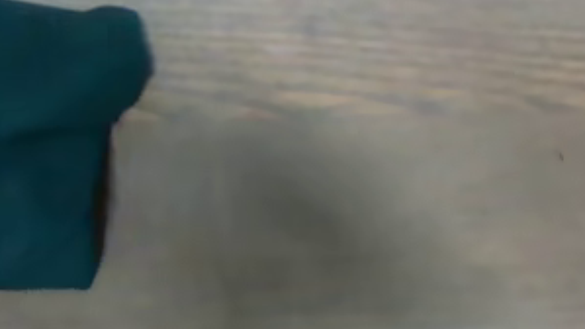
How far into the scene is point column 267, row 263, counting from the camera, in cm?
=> Estimated at 36.1 centimetres.
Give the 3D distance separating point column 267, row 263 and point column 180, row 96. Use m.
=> About 0.124 metres apart.
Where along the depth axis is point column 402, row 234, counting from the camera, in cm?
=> Roughly 37.1 centimetres.
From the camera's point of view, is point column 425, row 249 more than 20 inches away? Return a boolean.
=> False
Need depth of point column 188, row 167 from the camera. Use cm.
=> Its depth is about 39.0 centimetres.
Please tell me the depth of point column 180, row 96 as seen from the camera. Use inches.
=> It's about 16.3 inches away.
